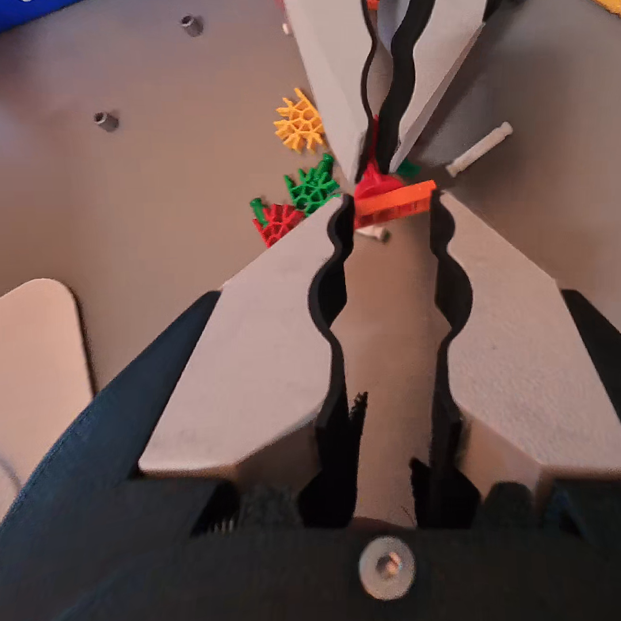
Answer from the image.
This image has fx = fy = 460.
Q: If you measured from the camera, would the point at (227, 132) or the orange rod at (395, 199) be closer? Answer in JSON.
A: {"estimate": "orange rod at (395, 199)"}
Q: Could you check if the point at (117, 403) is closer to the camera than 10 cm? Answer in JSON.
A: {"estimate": true}
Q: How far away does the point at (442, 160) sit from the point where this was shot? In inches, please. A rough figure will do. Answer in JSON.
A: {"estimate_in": 8}
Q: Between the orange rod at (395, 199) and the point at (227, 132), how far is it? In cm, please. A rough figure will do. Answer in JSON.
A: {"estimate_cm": 14}
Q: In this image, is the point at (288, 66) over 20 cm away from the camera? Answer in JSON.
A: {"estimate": true}
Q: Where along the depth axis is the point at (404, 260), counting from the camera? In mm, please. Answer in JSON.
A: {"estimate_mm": 197}
